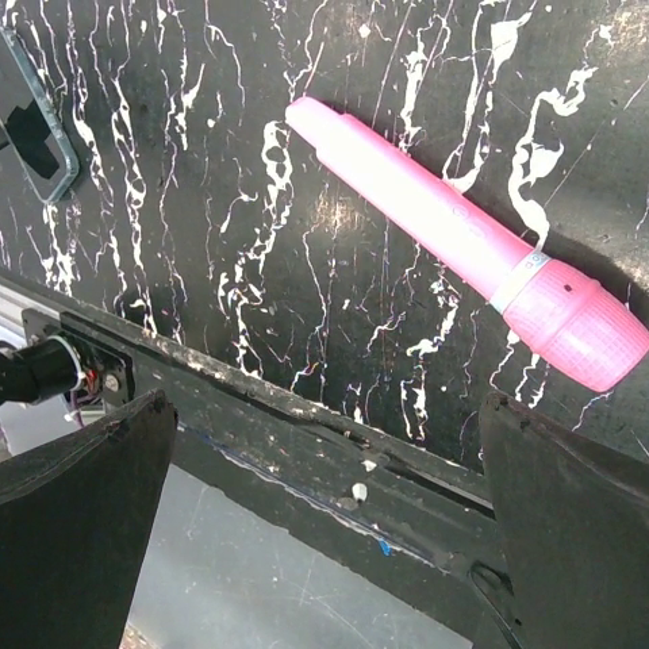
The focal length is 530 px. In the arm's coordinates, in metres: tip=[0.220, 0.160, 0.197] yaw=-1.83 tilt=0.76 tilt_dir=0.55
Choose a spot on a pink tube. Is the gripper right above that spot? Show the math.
Pink tube: at (571, 323)
Spot straight below the gripper: (497, 281)
Offset right in the image ≈ 0.038 m
Offset up in the image ≈ -0.013 m
Image right, in the arm's axes = (cos(yaw), sin(yaw)) = (cos(-1.83), sin(-1.83)) = (-0.256, -0.967)
Image up, in the arm's axes = (-sin(yaw), cos(yaw)) = (0.967, -0.256)
Move = offset right × image right + offset up × image up = 0.038 × (-0.256, -0.967) + (-0.013) × (0.967, -0.256) = (-0.022, -0.033) m
Goal = tip + move = (0.220, 0.160) + (-0.022, -0.033) = (0.198, 0.127) m
Length of the move = √((-0.022)² + (-0.033)²) = 0.040 m
Lined up (within 0.02 m)? 0.040 ≥ 0.02, so no
